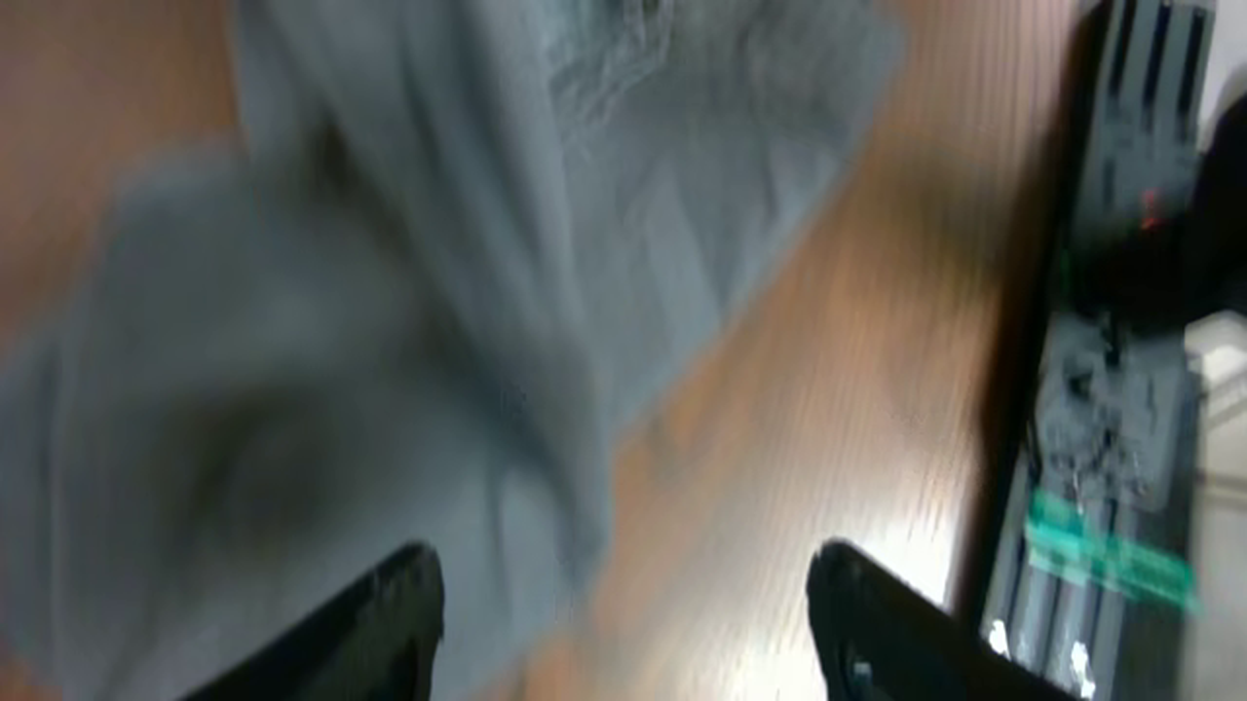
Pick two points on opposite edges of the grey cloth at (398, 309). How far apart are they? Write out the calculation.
True size ≈ 29.2 cm
Opposite edges: (161, 163), (613, 441)
Size in the image = sqrt((613 - 161)^2 + (441 - 163)^2) = 531 px
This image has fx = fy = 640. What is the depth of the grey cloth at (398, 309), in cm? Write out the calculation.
Distance = focal length * true size / size in the image = 640 * 29.2 / 531 = 35.2 cm
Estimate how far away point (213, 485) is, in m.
0.310
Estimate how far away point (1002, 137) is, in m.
0.367
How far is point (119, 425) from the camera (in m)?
0.316
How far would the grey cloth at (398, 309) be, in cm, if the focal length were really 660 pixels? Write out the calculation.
Distance = focal length * true size / size in the image = 660 * 29.2 / 531 = 36.3 cm
